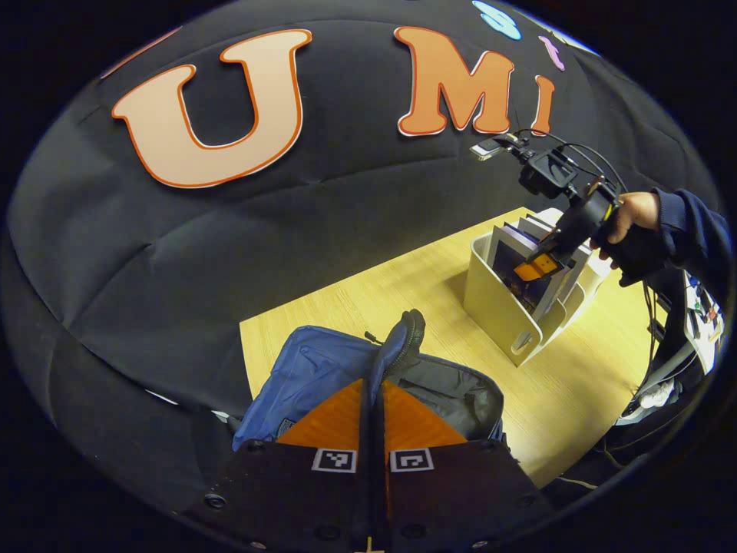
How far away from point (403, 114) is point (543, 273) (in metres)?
0.39

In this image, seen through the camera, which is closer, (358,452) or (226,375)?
(358,452)

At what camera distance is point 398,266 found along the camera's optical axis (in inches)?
26.29

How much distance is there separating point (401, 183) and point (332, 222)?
176 millimetres

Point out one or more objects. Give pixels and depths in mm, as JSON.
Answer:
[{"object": "pale bookshelf box", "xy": [499, 311], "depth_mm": 426}, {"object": "blue schoolbag", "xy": [315, 365], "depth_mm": 445}, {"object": "wooden table", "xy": [426, 276], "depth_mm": 633}]

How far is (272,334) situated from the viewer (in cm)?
54.2

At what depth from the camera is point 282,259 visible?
1.643ft

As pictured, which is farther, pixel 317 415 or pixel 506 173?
pixel 506 173

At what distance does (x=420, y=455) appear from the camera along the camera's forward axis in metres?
0.06

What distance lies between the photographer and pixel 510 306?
385 millimetres

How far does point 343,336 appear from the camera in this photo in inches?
19.13

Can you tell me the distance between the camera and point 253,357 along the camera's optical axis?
1.631 feet

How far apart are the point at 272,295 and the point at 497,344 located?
537mm

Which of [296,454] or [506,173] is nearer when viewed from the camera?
[296,454]

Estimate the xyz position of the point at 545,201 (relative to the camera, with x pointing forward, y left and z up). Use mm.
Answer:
(862, -811, 392)

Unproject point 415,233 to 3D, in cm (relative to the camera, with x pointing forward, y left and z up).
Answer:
(63.7, -12.6, 13.1)

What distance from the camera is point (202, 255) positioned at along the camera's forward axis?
0.39 meters

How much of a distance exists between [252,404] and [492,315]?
51.4 centimetres
